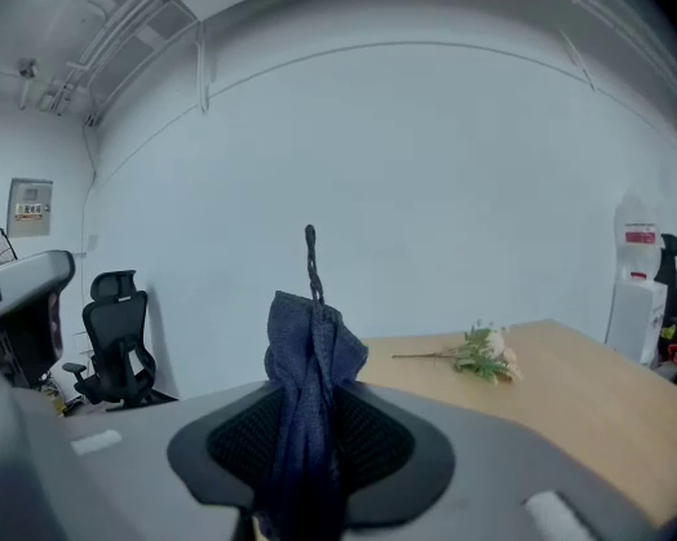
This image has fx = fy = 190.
Where along the depth axis is pixel column 255, row 236, counting from the camera (m)?
0.855 meters.
Give the 3D distance separating pixel column 255, row 236 and pixel column 309, row 213. Use m.
0.281 meters.
In this photo, does pixel column 477, row 273 lie less than 0.5 meters from the point the shot was taken from? Yes or no?
No.
How far does the camera sit from pixel column 398, row 322 (m)?
0.800 meters.
distance from camera to pixel column 309, row 213 (m)?
0.816 meters.
Along the viewing direction, how far away is pixel column 177, row 172 (m)?
0.877 meters.
